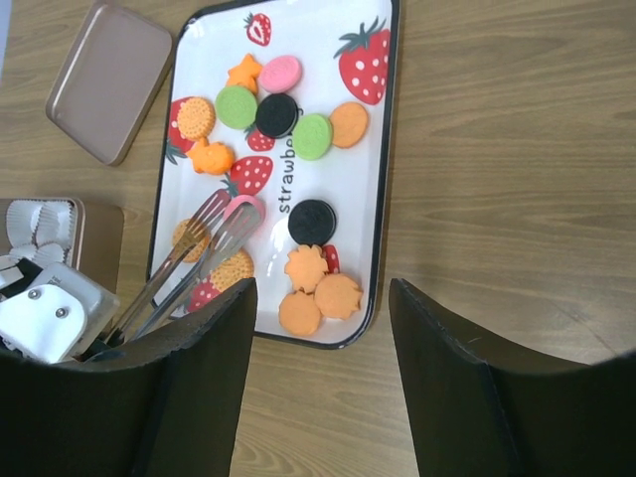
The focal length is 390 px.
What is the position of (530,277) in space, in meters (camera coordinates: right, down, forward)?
(0.162, 0.029, 0.301)

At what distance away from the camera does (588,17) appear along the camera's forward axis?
0.992 feet

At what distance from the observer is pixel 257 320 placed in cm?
38.3

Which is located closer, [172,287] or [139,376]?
[139,376]

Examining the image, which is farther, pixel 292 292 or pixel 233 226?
pixel 233 226

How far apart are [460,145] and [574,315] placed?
0.16 metres

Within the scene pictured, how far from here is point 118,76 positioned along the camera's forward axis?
514 mm

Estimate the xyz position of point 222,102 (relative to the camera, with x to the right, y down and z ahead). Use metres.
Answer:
(-0.104, -0.144, 0.402)

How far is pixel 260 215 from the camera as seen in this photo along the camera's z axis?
0.40 metres

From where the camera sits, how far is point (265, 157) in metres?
0.40

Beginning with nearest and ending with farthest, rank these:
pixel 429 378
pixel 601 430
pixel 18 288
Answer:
pixel 601 430, pixel 429 378, pixel 18 288

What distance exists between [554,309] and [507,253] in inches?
2.09

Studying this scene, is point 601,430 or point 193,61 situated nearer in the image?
point 601,430

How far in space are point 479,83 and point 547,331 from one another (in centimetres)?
21.0

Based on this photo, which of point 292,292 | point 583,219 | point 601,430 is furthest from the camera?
point 292,292

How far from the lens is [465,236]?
0.32 m

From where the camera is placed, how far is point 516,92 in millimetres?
317

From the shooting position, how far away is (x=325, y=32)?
0.39m

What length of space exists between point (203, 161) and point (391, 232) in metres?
0.22

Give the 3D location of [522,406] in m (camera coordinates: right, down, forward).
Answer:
(0.028, 0.023, 0.054)

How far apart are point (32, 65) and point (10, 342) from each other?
0.59 metres

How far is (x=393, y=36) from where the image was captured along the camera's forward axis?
1.144 ft

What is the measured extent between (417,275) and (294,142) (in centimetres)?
17.4
